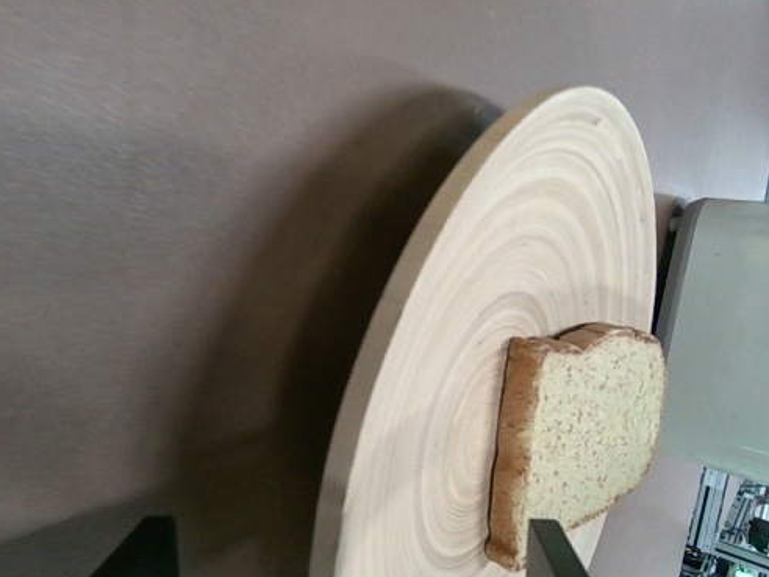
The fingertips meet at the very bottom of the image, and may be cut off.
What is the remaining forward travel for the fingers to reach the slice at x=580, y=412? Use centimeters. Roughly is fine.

15 centimeters from the fingertips.

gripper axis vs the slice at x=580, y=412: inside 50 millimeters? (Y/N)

N

